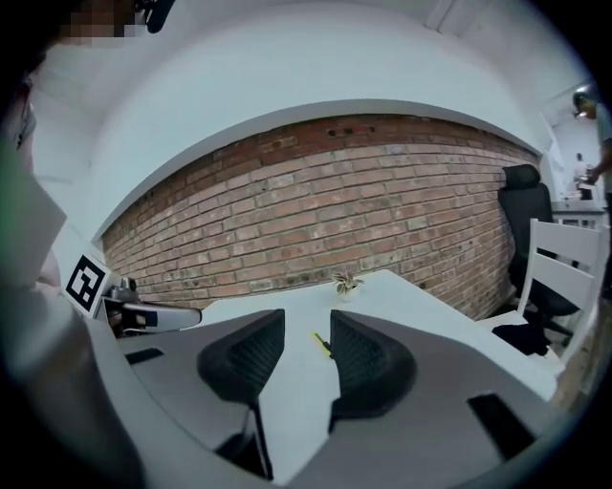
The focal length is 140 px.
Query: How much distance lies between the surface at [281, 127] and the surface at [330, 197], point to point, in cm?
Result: 39.4 cm.
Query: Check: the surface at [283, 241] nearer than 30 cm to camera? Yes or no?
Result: No.
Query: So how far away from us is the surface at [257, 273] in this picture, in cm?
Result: 59.3 cm.
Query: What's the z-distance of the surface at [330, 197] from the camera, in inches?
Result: 21.9 in.
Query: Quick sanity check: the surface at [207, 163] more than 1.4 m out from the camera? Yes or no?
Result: No.
